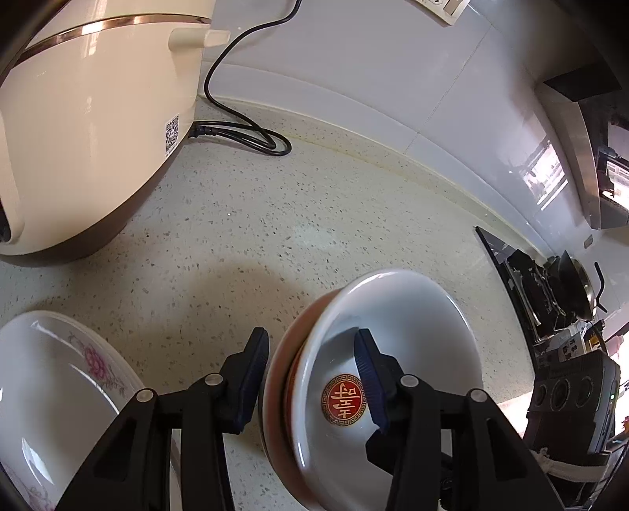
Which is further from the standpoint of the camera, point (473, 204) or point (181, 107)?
point (473, 204)

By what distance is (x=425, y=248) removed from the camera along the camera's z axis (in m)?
0.307

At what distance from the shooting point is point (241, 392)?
0.239 ft

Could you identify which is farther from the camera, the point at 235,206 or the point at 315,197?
the point at 315,197

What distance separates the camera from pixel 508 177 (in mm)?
445

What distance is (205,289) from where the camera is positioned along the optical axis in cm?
16.0

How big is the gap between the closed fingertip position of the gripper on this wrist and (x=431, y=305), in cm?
8.0

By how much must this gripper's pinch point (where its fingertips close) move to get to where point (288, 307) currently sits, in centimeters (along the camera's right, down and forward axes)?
(-1.6, -0.6, 4.8)

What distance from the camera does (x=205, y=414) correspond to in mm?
59

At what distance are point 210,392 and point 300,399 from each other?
3.1 centimetres

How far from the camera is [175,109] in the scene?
13.4 centimetres

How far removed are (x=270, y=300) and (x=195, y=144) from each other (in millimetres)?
227

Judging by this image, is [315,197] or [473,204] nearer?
[315,197]

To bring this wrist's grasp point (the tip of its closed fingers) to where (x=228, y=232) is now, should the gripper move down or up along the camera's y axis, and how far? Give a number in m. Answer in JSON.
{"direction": "up", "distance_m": 0.066}

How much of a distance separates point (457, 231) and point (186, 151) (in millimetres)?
462

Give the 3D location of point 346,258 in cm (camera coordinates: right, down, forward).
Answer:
(3.5, -1.0, 23.3)

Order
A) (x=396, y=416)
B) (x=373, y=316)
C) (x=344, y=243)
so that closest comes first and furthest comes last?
(x=396, y=416)
(x=373, y=316)
(x=344, y=243)

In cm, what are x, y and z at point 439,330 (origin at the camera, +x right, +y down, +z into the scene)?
(8.8, 4.2, 14.5)

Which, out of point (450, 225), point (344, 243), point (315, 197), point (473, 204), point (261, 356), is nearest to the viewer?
point (261, 356)

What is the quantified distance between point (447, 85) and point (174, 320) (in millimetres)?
501

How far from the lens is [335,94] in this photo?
305 millimetres

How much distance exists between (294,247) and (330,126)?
0.253m

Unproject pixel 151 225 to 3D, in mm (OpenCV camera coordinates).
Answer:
(-133, -35, 169)

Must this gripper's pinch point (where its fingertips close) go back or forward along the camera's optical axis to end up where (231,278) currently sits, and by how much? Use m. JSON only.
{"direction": "forward", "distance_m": 0.042}

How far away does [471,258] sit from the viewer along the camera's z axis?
1.197 feet

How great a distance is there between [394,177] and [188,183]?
0.356 metres

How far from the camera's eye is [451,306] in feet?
0.470
